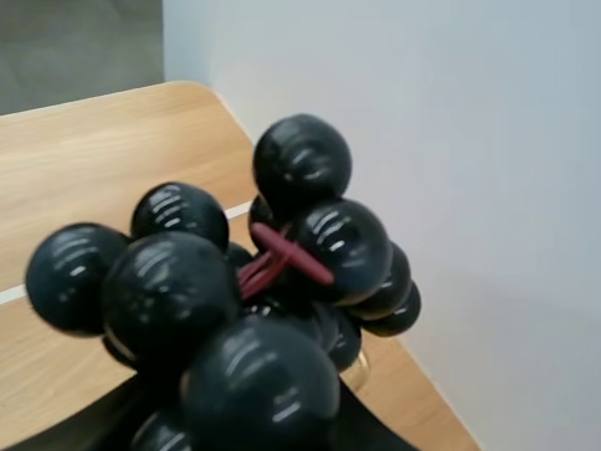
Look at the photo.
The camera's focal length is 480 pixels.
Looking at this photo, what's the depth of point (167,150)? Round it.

That's 57 cm.

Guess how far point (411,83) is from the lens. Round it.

It's about 37 cm away.

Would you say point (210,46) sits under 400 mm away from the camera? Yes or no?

No

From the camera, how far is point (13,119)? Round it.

Around 54 cm.

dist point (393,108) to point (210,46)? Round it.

approx 33 cm

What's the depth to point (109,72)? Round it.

About 153 cm from the camera.

